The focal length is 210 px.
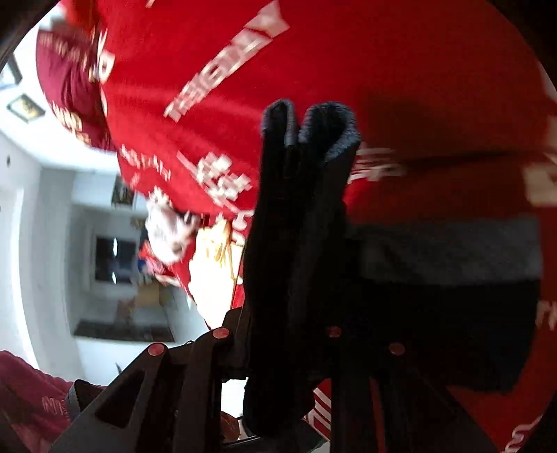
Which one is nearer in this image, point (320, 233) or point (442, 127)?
point (320, 233)

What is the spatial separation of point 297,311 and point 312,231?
33 mm

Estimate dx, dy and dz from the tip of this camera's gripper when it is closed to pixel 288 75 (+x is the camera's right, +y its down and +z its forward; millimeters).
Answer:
(13, -203, 50)

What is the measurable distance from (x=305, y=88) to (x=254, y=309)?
8.53 inches

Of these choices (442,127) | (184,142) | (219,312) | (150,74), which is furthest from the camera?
(219,312)

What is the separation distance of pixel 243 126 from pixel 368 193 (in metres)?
0.217

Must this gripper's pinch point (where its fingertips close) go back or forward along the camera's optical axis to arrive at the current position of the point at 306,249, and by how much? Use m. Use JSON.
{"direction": "back", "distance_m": 0.056}

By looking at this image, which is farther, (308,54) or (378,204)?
(378,204)

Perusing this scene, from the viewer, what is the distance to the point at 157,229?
104.1 cm

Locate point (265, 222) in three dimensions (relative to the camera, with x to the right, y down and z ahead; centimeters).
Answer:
(-0.3, -0.4, 7.2)

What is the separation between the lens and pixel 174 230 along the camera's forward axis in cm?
101.1

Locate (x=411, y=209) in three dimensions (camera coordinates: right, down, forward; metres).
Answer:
(0.173, -0.033, 0.233)

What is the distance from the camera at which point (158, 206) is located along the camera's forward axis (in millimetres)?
1030

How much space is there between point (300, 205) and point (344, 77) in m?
0.175

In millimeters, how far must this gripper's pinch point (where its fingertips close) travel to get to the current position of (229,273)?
474

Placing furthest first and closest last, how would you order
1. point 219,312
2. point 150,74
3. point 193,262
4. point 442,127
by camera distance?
point 193,262, point 219,312, point 150,74, point 442,127

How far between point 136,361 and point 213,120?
330 millimetres

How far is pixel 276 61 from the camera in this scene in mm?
166

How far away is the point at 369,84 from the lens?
151 mm

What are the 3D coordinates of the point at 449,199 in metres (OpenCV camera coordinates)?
(0.201, -0.042, 0.184)

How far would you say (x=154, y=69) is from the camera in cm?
20.0

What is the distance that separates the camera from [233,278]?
55.4 centimetres

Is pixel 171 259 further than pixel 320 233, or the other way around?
pixel 171 259

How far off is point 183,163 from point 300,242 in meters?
0.517

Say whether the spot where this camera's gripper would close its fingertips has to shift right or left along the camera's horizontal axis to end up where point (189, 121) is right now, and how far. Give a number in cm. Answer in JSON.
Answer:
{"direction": "left", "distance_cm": 14.8}

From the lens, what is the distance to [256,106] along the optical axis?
24.0 centimetres

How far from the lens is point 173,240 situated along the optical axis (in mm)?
1027
